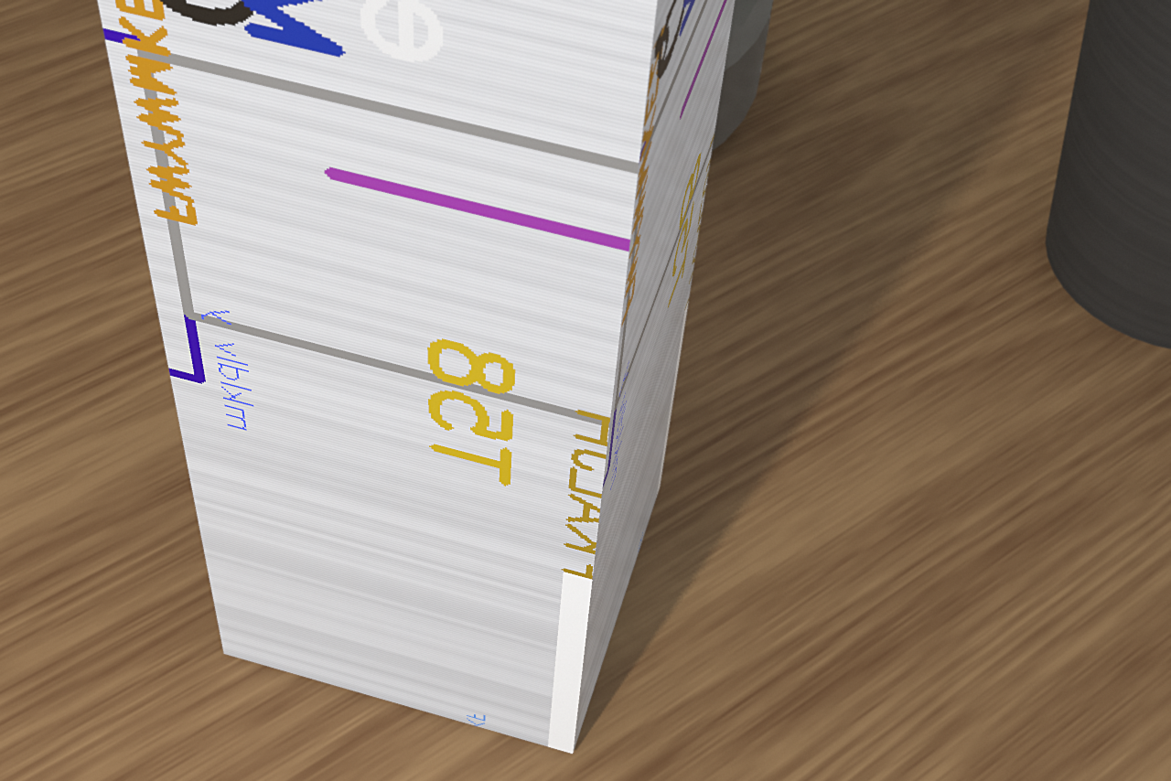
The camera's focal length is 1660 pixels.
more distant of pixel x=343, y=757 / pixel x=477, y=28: pixel x=343, y=757
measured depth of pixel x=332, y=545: 297 mm
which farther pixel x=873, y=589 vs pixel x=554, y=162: pixel x=873, y=589
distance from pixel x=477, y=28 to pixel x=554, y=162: 21 mm
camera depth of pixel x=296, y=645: 327 mm
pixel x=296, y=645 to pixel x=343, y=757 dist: 24 mm
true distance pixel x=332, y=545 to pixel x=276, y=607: 29 mm
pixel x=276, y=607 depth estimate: 319 mm
